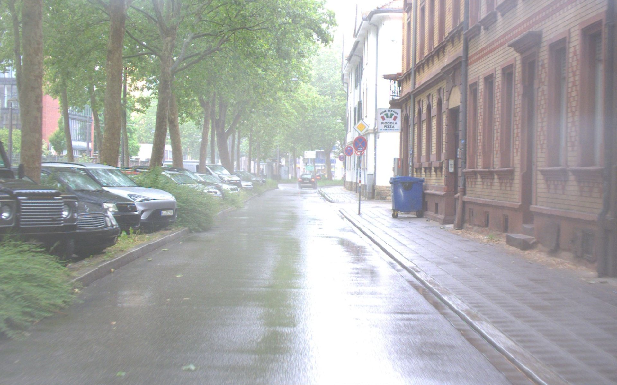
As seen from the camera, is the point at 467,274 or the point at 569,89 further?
the point at 569,89

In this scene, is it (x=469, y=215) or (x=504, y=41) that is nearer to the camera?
(x=504, y=41)

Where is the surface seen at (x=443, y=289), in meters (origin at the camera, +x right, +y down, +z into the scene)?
(1.79, 1.31, 14.39)

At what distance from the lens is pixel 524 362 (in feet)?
29.7

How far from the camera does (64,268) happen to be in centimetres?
1204

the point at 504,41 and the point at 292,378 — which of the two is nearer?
the point at 292,378

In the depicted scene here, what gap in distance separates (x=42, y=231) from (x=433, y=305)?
16.4 feet

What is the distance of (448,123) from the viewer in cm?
3283

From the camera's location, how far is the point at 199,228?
26.9m

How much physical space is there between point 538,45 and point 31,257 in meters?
11.1

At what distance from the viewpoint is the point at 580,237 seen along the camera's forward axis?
56.3 ft

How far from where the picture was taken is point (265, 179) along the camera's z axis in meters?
77.5

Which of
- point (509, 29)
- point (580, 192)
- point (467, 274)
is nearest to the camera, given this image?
point (467, 274)

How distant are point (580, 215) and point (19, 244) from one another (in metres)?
8.74

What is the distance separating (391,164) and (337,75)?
1907 cm

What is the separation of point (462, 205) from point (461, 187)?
48 centimetres

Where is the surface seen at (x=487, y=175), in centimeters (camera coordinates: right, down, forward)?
(419, -29, 2556)

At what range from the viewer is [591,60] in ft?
54.0

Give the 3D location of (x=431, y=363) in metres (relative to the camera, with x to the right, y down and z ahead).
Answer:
(1.02, 1.42, 8.98)

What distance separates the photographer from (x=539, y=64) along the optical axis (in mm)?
20512

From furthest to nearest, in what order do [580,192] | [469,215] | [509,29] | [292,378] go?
[469,215], [509,29], [580,192], [292,378]

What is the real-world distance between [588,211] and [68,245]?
775 centimetres

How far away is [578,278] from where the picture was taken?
1496 centimetres
